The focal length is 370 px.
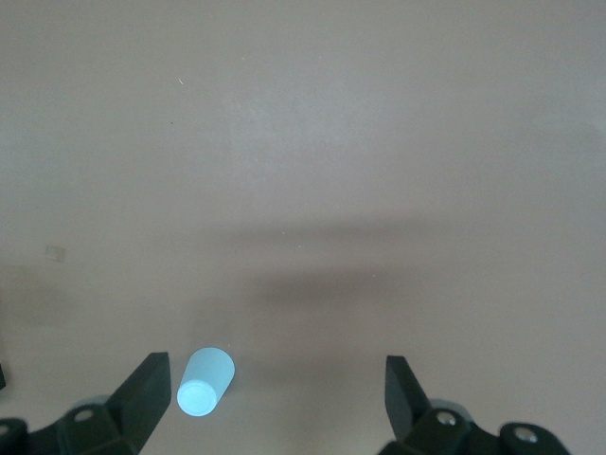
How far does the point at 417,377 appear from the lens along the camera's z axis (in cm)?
59.9

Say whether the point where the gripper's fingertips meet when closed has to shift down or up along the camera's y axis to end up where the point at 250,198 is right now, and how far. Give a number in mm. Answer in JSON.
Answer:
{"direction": "up", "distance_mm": 105}

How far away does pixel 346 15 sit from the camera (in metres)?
0.508

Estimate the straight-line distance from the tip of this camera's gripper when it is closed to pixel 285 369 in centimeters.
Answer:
46.3

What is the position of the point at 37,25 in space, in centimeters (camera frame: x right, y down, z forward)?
(-37.4, -28.4, 50.7)

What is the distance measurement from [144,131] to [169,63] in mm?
103

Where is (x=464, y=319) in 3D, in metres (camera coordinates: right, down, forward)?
(0.254, 0.145, 0.583)

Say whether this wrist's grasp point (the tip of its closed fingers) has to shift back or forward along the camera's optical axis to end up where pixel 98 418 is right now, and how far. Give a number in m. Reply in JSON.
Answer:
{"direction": "back", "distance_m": 0.059}

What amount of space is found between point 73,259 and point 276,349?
347 millimetres

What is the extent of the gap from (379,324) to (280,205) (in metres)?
0.245

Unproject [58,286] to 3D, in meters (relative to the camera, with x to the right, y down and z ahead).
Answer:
(-0.388, 0.091, 0.570)

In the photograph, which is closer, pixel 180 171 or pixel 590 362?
pixel 180 171

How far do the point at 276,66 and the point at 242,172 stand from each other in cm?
15.8

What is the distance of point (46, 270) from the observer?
56.5 cm

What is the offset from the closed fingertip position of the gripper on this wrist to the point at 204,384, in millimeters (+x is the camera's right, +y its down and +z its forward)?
(-129, 154, 338)

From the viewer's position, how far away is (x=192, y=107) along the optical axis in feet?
1.729

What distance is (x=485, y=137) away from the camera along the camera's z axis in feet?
1.760

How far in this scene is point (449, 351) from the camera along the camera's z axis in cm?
59.1

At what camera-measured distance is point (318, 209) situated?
553 millimetres

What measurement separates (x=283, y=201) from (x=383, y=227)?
0.516ft

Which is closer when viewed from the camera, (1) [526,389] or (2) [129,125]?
(2) [129,125]

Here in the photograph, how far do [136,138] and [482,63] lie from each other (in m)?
0.511

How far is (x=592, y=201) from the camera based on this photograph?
552 millimetres

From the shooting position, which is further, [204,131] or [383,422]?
[383,422]

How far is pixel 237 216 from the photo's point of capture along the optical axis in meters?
0.554
